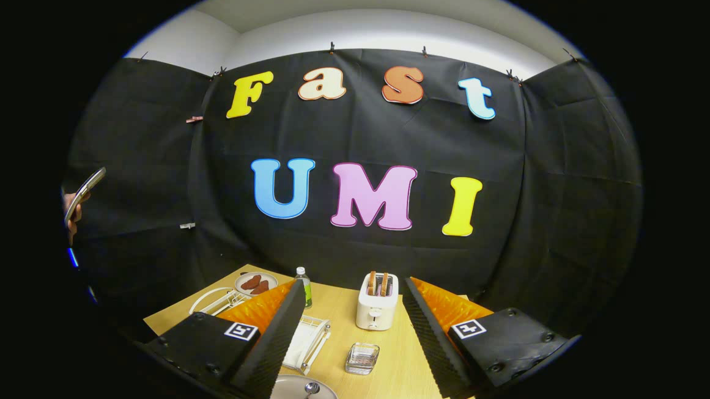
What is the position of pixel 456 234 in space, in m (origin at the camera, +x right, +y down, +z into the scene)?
(0.455, 0.181, 0.806)

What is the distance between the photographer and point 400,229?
0.826 metres

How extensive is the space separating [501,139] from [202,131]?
1.693m

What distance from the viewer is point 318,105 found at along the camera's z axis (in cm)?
82.2

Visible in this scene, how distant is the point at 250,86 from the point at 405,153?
38.63 inches

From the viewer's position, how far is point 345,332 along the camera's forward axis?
0.513m

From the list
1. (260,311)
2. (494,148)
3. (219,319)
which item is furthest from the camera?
(494,148)

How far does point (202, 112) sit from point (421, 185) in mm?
1416

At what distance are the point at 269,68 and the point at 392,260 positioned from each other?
4.467ft

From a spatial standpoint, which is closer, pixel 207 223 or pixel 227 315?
pixel 227 315

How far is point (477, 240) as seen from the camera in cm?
79.7

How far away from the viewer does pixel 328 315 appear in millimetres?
601

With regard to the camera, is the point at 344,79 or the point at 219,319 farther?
the point at 344,79

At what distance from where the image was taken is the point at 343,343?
453 mm

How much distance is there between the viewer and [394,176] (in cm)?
80.9

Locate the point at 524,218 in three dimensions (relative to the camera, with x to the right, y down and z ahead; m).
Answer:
(0.839, 0.104, 0.726)

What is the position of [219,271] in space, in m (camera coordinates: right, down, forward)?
(-0.855, 0.514, 0.967)

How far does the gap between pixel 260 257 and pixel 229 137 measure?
2.537 feet

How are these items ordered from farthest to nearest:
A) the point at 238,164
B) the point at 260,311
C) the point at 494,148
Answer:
the point at 238,164 > the point at 494,148 > the point at 260,311

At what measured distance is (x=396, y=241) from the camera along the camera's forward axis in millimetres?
834

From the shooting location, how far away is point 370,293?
0.556 meters

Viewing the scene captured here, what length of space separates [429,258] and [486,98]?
0.963 meters

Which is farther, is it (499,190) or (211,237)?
(211,237)
